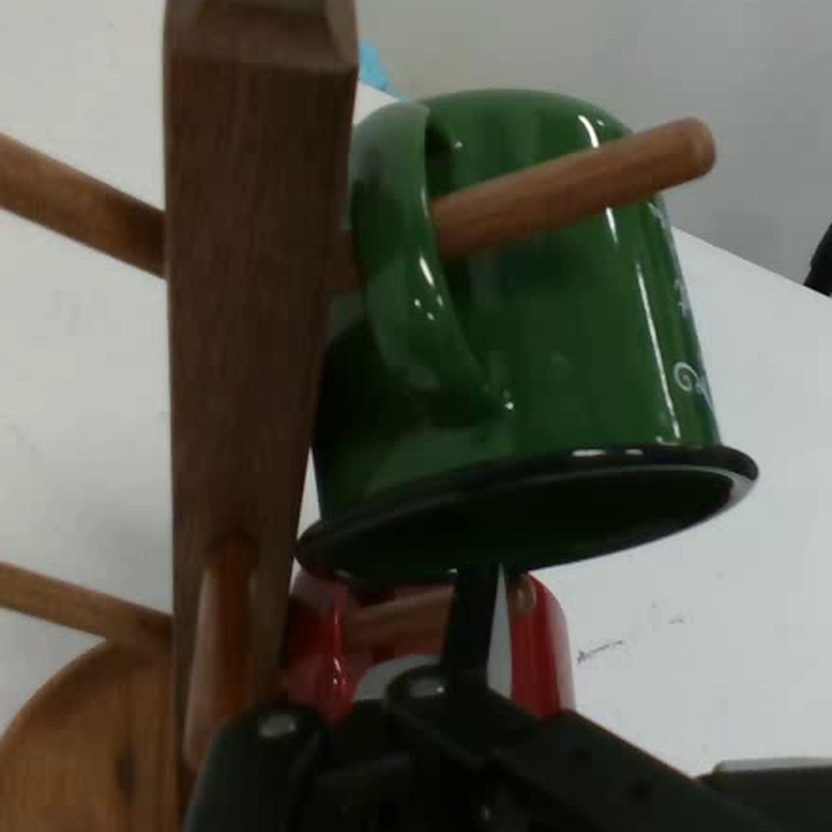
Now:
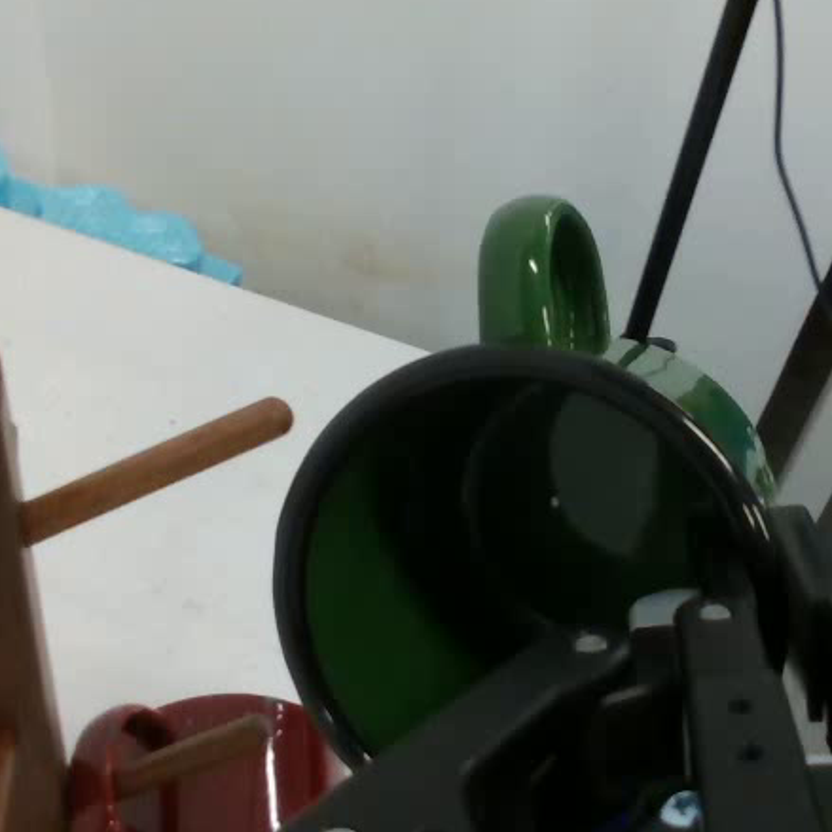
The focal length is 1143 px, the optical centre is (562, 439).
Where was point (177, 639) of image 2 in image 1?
hidden
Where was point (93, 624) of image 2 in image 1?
hidden
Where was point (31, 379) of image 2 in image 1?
hidden
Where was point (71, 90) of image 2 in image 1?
out of view
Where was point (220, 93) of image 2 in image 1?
out of view
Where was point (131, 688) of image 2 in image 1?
hidden
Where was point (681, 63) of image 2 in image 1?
out of view
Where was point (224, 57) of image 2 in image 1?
out of view
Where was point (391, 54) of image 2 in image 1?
out of view
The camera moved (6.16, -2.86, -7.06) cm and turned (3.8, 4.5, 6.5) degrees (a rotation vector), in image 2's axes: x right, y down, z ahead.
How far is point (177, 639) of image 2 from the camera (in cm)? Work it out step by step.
In image 1: hidden, so can't triangulate
Estimated depth ≈ 53.5 cm
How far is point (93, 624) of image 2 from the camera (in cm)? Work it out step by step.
In image 1: hidden, so can't triangulate
Estimated depth ≈ 53.0 cm
